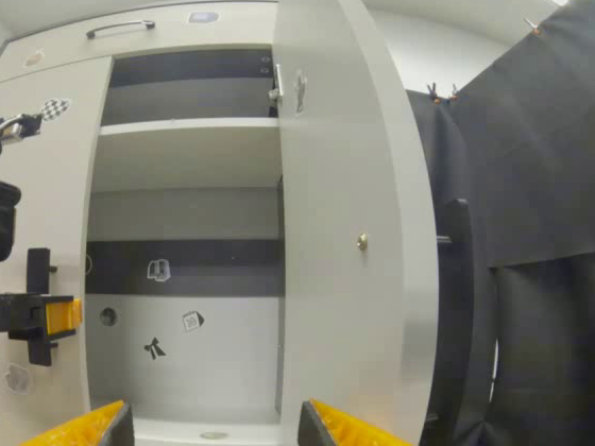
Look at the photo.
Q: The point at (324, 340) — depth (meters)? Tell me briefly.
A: From the lens, the point at (324, 340) is about 0.201 m away.
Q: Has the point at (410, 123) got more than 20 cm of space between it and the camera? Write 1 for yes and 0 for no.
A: 0
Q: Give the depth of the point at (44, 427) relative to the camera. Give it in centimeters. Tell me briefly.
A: The distance between the lens and the point at (44, 427) is 25.5 cm.
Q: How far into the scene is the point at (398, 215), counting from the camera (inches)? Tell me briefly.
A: Along the camera's viewing axis, the point at (398, 215) is 4.7 in out.
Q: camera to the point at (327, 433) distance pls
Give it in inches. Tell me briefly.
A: From the lens, the point at (327, 433) is about 4.1 in away.
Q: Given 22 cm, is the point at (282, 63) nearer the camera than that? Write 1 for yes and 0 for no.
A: 0
